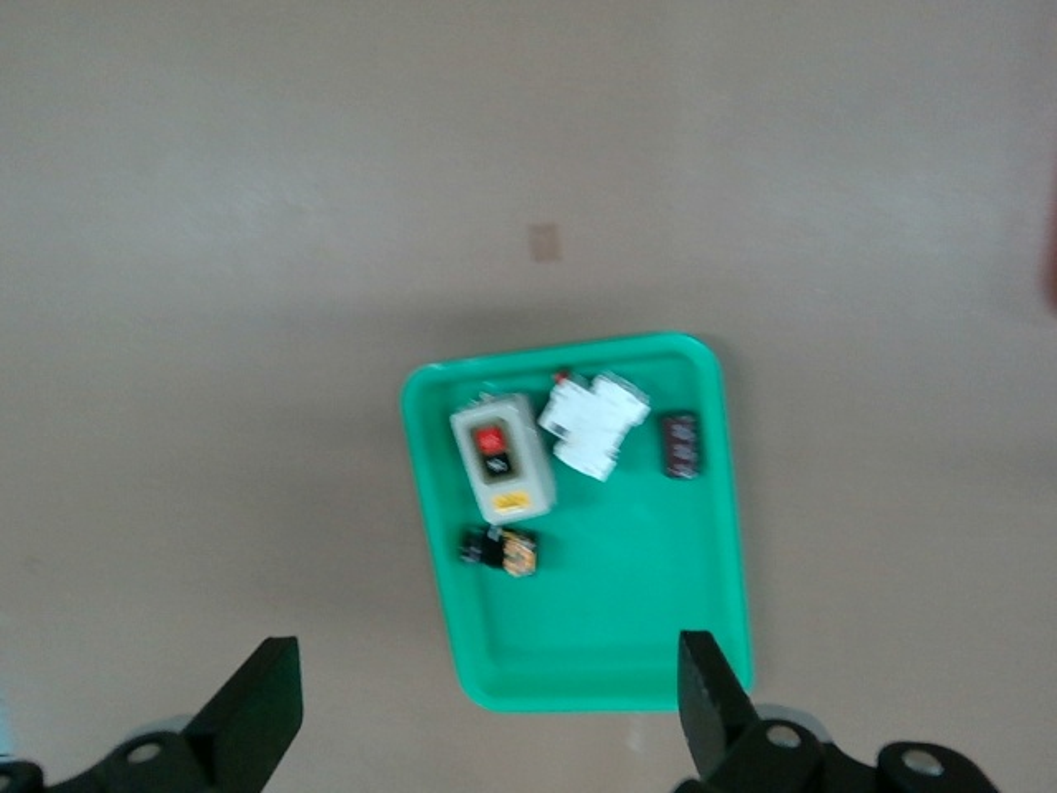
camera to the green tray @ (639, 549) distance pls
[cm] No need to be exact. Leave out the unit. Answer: 56
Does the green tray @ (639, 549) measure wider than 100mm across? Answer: Yes.
